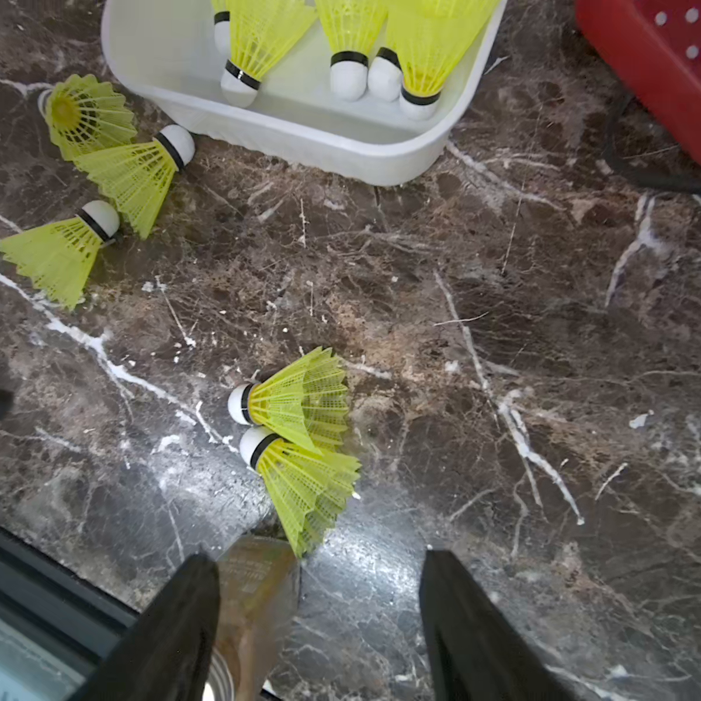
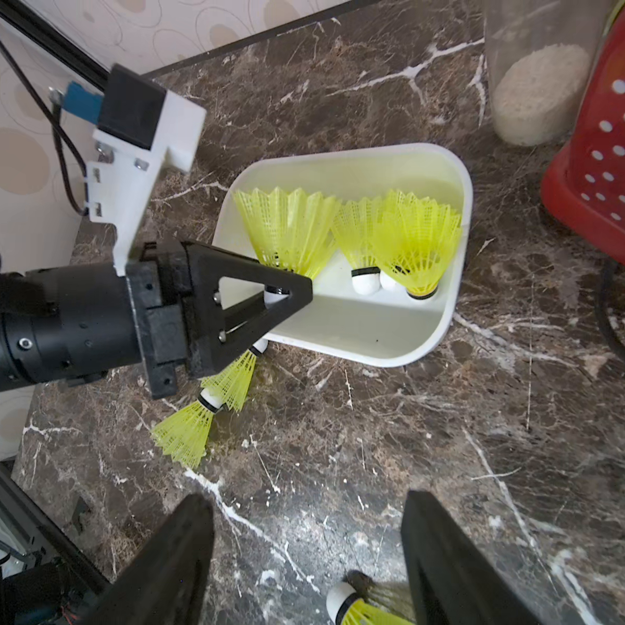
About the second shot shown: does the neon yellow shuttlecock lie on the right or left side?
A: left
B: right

B

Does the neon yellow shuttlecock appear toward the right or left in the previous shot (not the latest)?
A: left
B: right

A

